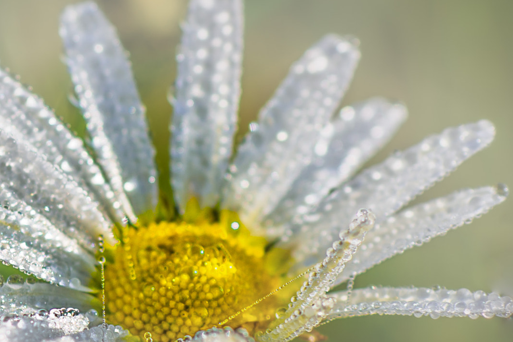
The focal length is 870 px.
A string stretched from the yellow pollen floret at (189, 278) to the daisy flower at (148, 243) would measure 0.4 cm.
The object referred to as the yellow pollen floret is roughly 1.0 cm long.
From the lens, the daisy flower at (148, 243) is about 4.8 cm away.
